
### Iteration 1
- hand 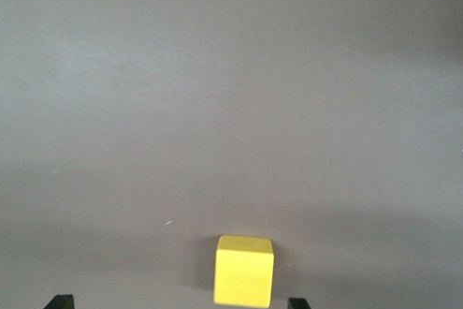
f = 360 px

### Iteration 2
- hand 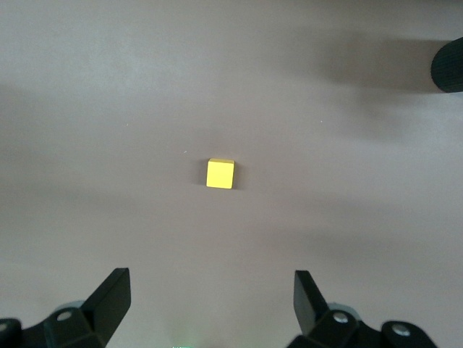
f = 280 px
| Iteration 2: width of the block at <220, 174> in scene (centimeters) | 5.4 |
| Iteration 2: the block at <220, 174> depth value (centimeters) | 54.2 |
